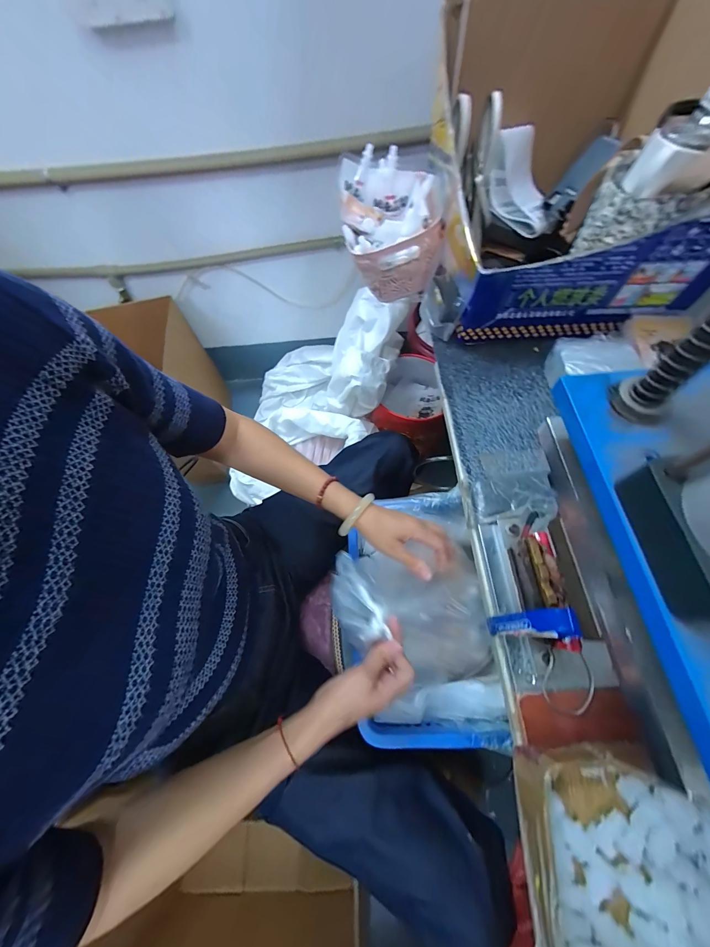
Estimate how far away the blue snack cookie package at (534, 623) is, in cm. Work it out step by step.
Endpoints: (488, 625), (578, 623)
Real size ≈ 9.7 cm
Size in the image = √((578 - 488)² + (625 - 623)²) = 90 px
Focal length ≈ 320 px
Depth = focal length × real size / size in the image = 320 × 9.7 / 90 = 34.5 cm
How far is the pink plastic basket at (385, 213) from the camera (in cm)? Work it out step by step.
Endpoints: (391, 145), (401, 299)
Real size ≈ 29.9 cm
Size in the image = √((401 - 391)² + (299 - 145)²) = 154 px
Depth = focal length × real size / size in the image = 320 × 29.9 / 154 = 62.1 cm
